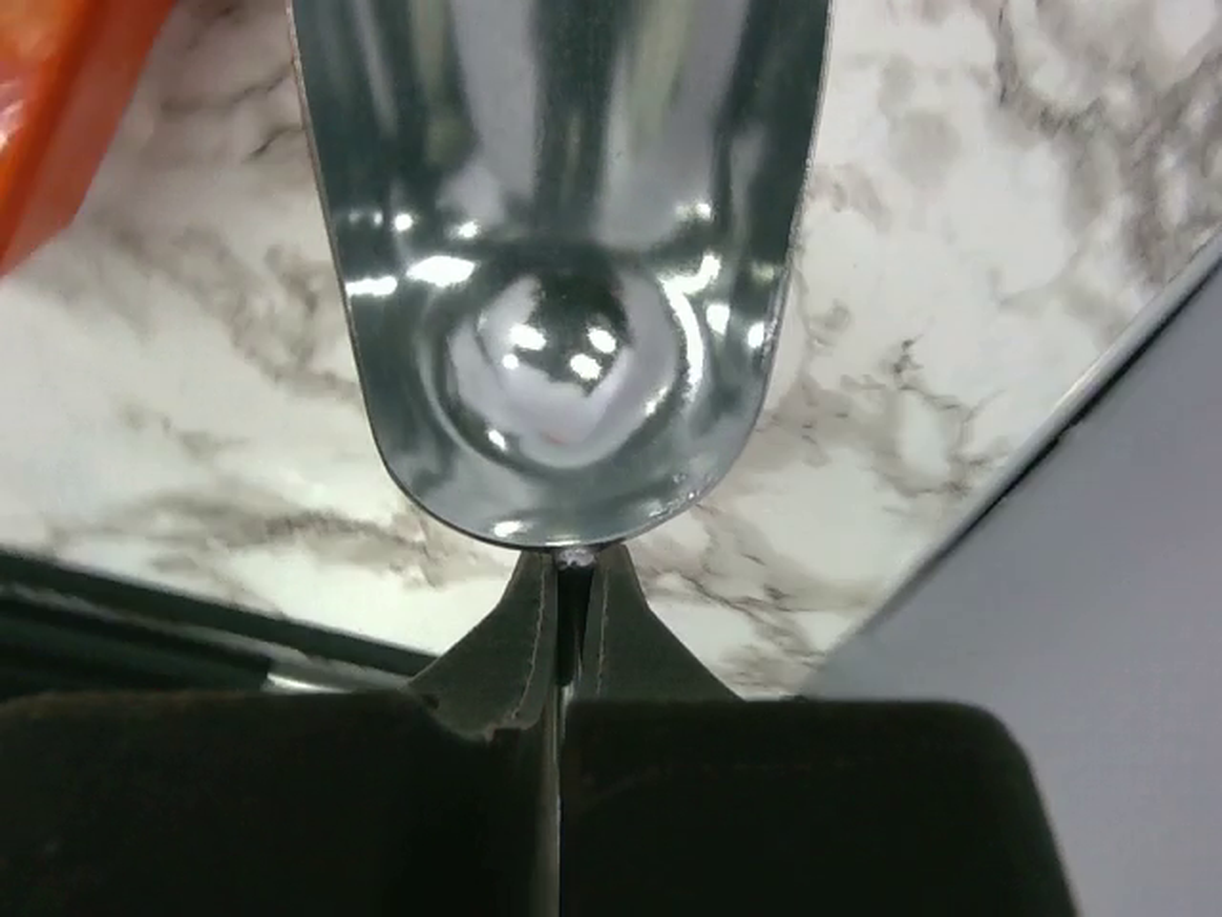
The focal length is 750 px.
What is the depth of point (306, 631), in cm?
28.3
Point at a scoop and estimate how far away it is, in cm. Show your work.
Pixel: (562, 180)
Opposite edges: (340, 275), (785, 275)
Span in pixels = 785 - 340 = 445 px
Real span: about 6.3 cm
Depth = focal length * real span / span in pixels = 750 * 6.3 / 445 = 10.6 cm
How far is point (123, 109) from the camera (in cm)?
17.6
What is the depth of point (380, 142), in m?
0.093
